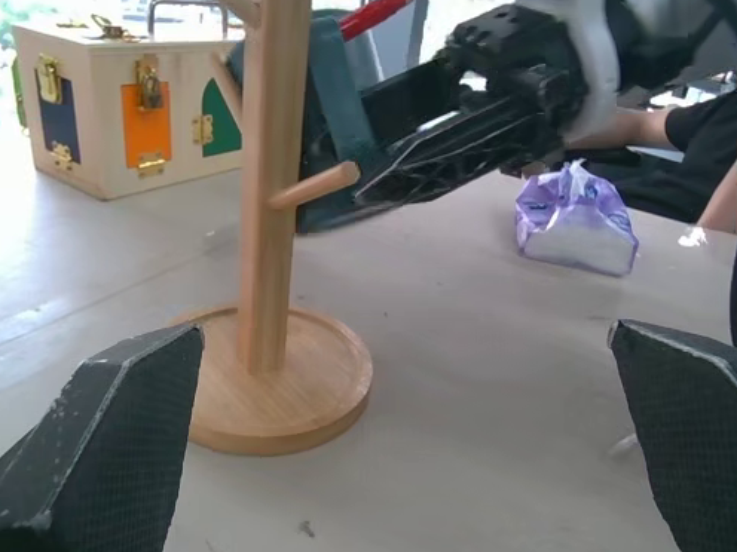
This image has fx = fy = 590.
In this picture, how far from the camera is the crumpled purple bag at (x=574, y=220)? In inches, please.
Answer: It's about 19.1 in away.
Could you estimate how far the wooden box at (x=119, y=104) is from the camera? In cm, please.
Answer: About 48.0 cm from the camera.
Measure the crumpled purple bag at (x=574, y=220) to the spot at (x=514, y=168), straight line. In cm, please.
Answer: That's roughly 23.2 cm.
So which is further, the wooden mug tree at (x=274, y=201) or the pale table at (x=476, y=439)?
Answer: That would be the pale table.
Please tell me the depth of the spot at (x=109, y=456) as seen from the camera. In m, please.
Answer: It's about 0.065 m away.
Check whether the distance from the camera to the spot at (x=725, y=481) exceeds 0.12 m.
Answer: No.
